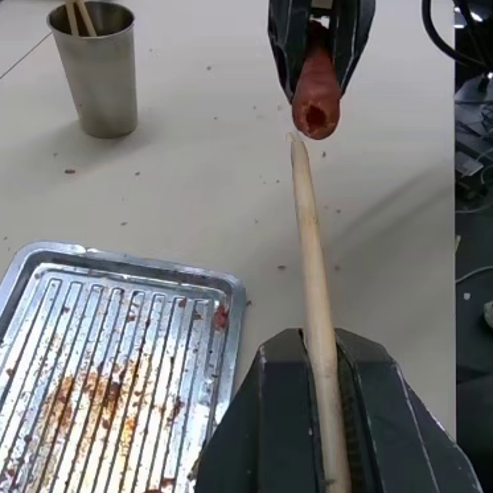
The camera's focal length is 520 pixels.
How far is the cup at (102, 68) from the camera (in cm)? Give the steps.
Actual size: about 5.0 cm
Opposite edges: (64, 70), (134, 67)
Apparent size = sqrt((134 - 64)^2 + (70 - 67)^2) = 70 px
Depth = focal length * actual size / apparent size = 520 * 5.0 / 70 = 37.1 cm
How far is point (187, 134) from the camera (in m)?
0.43
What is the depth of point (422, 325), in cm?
33.2
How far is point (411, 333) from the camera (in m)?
0.33
